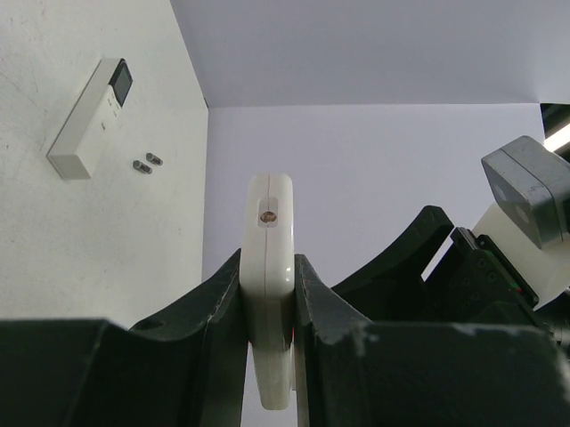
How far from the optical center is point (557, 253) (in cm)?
15.7

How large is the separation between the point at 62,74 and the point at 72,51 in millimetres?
31

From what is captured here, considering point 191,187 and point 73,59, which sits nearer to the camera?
point 73,59

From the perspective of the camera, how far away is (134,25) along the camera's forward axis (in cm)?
45.4

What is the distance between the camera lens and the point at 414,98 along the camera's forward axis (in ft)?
3.039

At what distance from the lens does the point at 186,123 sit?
2.318ft

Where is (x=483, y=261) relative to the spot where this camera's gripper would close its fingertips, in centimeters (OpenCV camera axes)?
(11.1, 0.6, 3.5)

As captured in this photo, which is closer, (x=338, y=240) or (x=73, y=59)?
(x=73, y=59)

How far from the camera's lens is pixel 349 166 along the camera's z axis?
91.0 cm

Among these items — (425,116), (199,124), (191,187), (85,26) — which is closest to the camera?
(85,26)

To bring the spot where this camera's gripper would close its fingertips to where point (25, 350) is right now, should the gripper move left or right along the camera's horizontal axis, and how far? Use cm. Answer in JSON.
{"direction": "left", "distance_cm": 1.9}

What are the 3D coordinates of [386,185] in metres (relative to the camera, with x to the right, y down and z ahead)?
(0.265, -0.082, 0.892)

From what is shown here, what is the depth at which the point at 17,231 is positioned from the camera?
0.799 feet

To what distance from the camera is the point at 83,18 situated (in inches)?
13.16

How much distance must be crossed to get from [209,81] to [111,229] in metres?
0.595

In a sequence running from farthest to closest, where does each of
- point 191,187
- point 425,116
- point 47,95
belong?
point 425,116, point 191,187, point 47,95

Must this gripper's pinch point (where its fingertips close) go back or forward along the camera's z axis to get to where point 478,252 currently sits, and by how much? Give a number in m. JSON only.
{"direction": "forward", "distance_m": 0.038}

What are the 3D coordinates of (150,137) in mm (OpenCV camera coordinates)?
(-192, -115, 502)

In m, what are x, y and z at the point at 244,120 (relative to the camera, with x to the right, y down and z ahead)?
(-0.106, -0.266, 0.959)

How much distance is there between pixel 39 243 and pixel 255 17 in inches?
23.94

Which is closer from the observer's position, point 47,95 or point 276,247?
point 276,247

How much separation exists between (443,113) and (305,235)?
509 mm

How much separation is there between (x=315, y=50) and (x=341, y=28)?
0.247 ft

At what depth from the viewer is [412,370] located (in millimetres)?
31

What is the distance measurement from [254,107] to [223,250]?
409 mm

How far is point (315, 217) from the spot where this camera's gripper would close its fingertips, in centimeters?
72.8

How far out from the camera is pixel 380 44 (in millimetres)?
756
